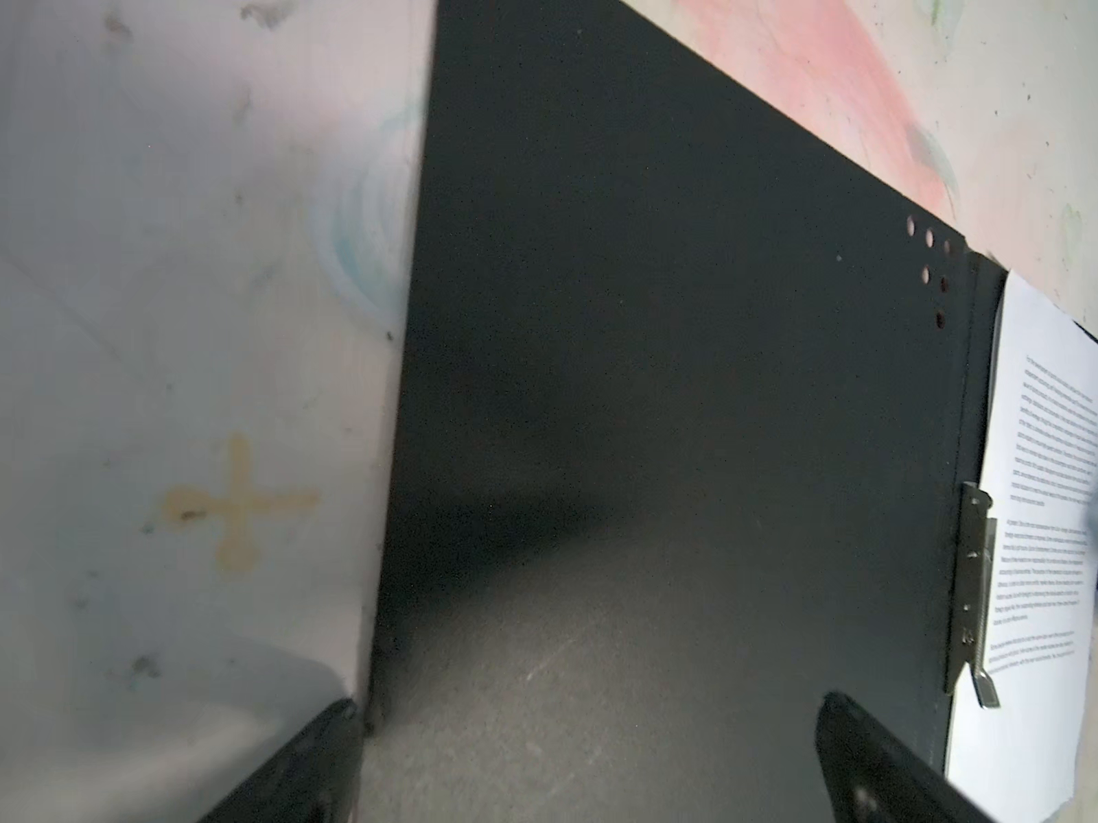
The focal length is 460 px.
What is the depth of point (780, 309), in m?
0.161
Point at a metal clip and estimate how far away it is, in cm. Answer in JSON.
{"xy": [977, 527], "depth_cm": 24.4}
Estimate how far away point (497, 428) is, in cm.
10.9
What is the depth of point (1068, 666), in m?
0.332
